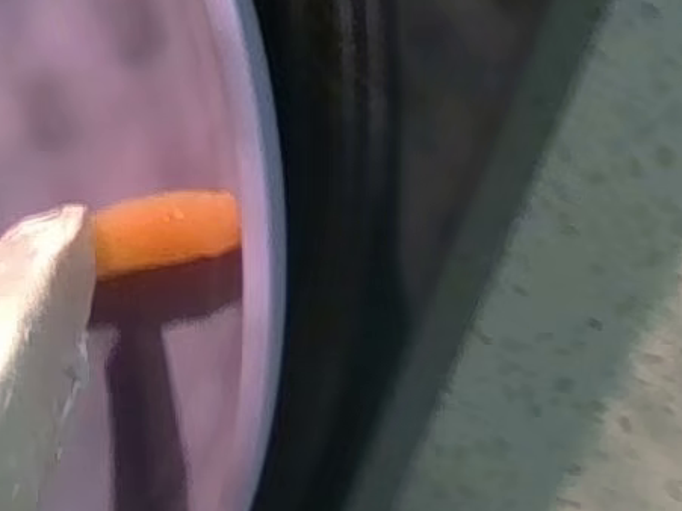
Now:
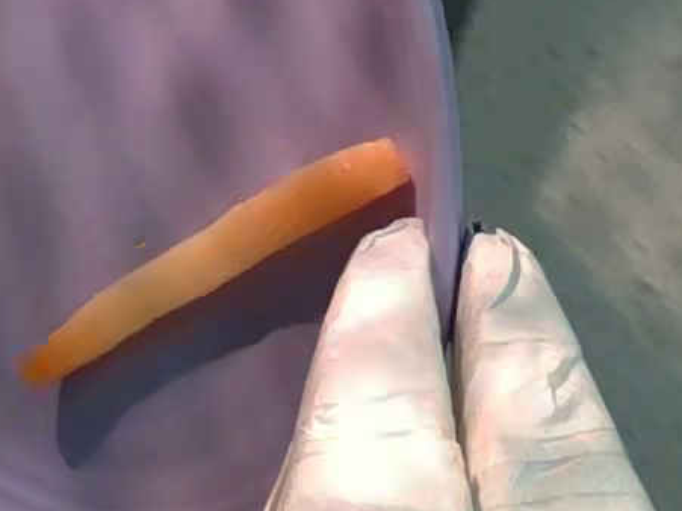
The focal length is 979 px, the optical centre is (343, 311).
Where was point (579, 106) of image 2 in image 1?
out of view
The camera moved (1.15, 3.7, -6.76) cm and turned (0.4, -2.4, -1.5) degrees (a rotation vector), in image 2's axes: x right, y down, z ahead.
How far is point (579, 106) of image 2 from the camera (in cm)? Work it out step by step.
Same point in image 1: out of view, so can't triangulate
Depth by eye ≈ 22.5 cm
